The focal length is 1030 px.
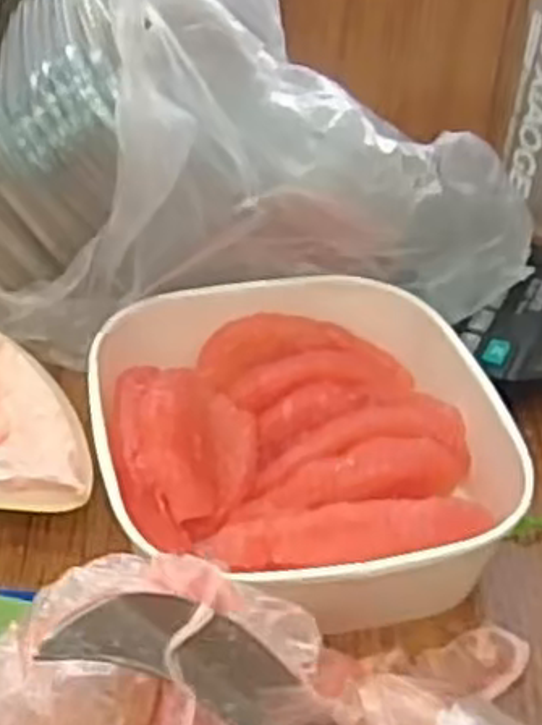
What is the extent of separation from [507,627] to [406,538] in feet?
0.240

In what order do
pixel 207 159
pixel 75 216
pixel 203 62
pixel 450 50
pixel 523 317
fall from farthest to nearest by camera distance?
pixel 450 50 > pixel 523 317 > pixel 75 216 > pixel 207 159 > pixel 203 62

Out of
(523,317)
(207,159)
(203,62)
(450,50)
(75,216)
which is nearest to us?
(203,62)

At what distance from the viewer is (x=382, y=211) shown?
44.3 centimetres

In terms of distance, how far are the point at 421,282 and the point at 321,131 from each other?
0.426 feet

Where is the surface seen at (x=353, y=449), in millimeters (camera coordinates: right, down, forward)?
(32, 34, 430)

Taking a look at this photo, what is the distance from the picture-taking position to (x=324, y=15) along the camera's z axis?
599mm

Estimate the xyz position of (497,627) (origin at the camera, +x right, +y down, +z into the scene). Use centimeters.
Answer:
(8.6, 10.1, 42.4)

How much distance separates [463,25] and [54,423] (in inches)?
13.63

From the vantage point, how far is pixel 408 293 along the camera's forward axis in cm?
50.2

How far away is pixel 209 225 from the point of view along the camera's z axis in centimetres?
43.6

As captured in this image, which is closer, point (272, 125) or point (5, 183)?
point (272, 125)

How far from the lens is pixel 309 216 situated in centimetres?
44.3

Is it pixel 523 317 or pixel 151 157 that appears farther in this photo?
pixel 523 317

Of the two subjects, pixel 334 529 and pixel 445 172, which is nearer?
pixel 334 529

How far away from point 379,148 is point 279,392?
0.115 meters

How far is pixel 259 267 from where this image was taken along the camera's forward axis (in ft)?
1.640

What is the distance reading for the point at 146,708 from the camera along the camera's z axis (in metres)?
0.236

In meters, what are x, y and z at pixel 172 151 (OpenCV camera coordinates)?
(-0.041, -0.088, 0.423)

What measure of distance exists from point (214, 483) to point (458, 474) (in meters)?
0.107

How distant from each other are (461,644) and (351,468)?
0.253 ft

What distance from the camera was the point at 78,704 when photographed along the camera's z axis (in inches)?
8.97

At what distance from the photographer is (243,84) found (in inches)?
15.22
